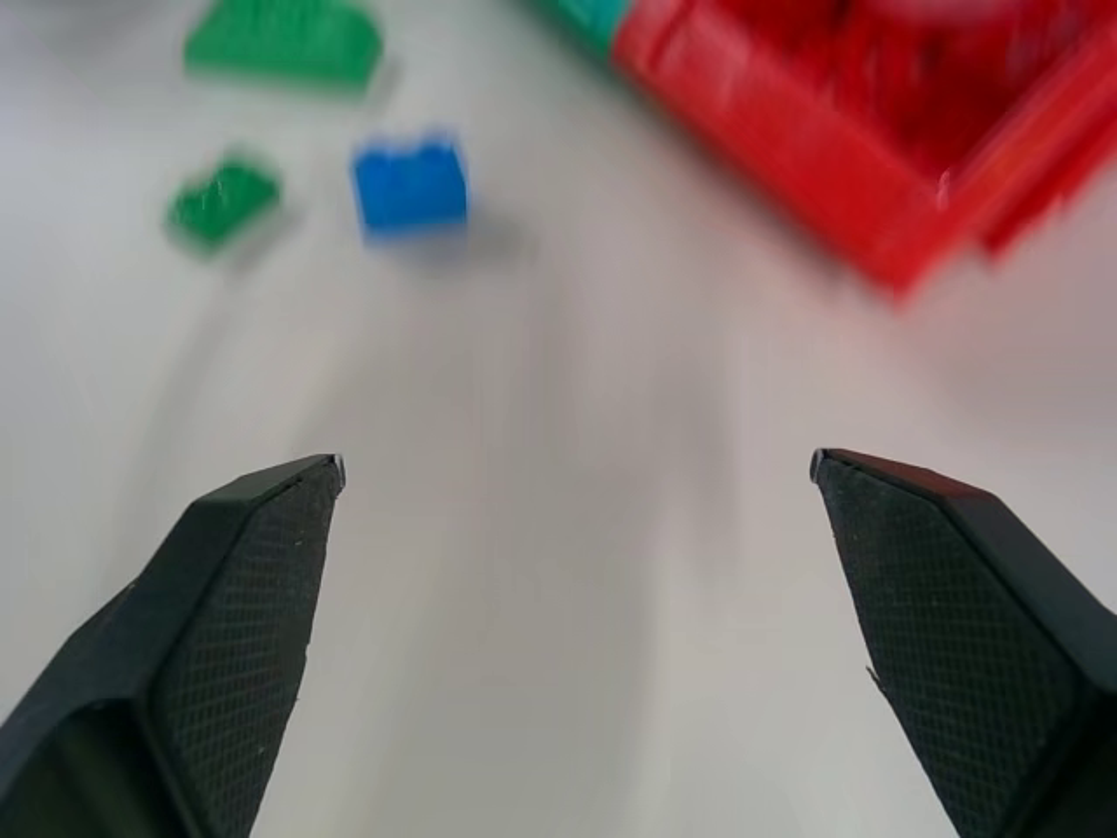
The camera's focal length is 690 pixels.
- Could you tell me whether the blue block would fit into a gap 10 millimeters wide? Write 1 for yes and 0 for no.
- 0
- How far off is the blue block from whoever took this picture in mm? Tell me briefly.
- 202 millimeters.
